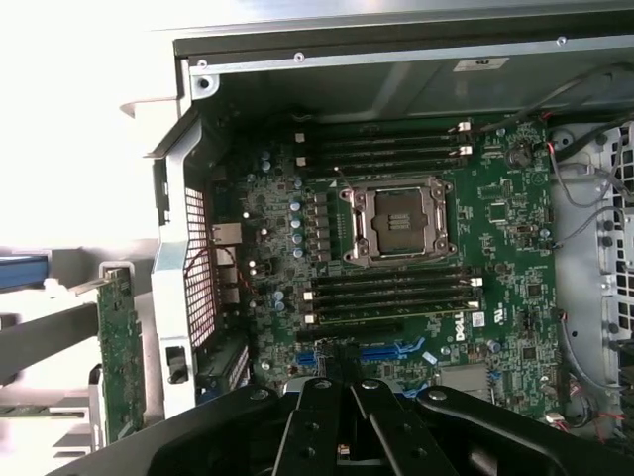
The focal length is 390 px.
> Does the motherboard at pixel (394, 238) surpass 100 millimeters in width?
Yep.
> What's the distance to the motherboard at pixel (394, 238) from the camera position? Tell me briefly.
Looking through the camera, the motherboard at pixel (394, 238) is about 34.9 centimeters away.
